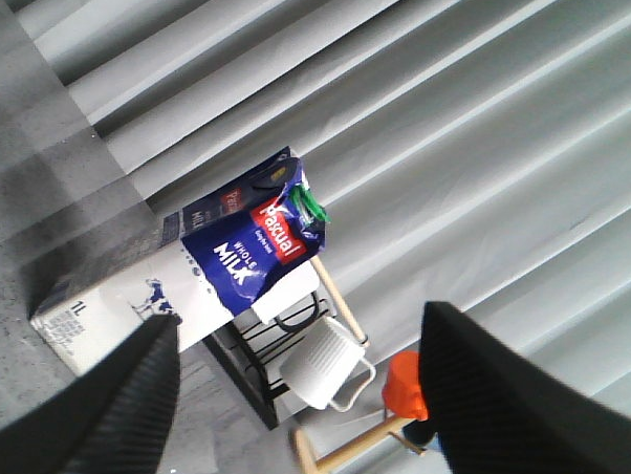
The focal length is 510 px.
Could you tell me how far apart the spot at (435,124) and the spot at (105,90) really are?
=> 0.487 m.
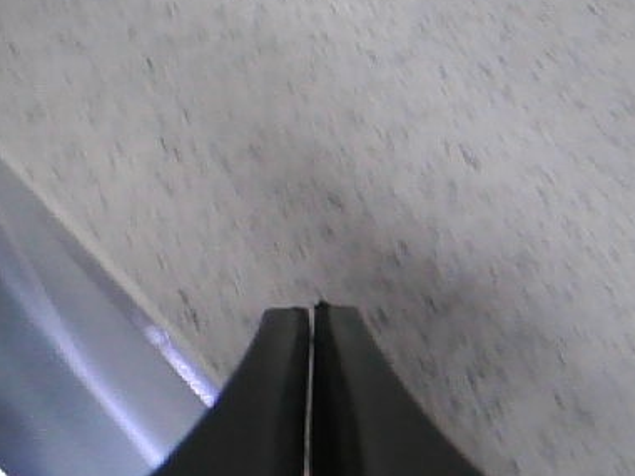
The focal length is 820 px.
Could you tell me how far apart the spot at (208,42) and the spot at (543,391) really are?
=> 0.169 m.
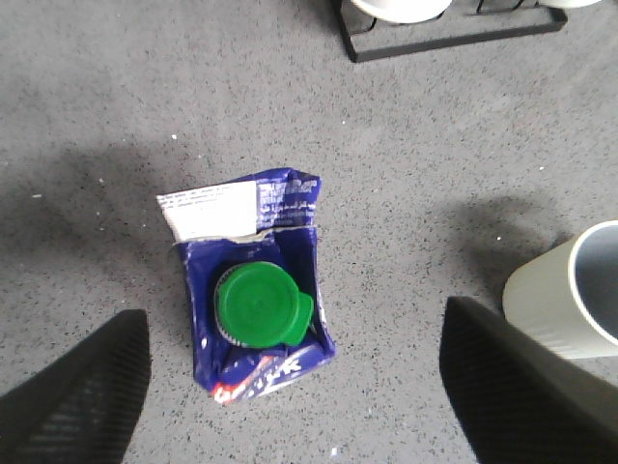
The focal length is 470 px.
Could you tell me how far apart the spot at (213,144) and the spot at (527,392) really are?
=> 0.379 m.
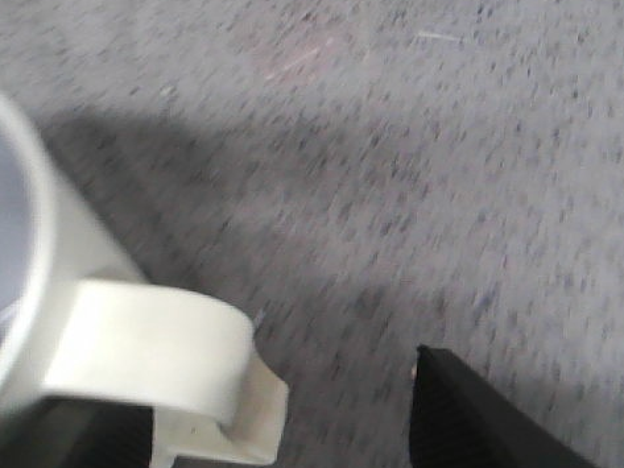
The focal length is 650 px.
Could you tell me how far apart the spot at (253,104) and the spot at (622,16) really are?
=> 0.126 m.
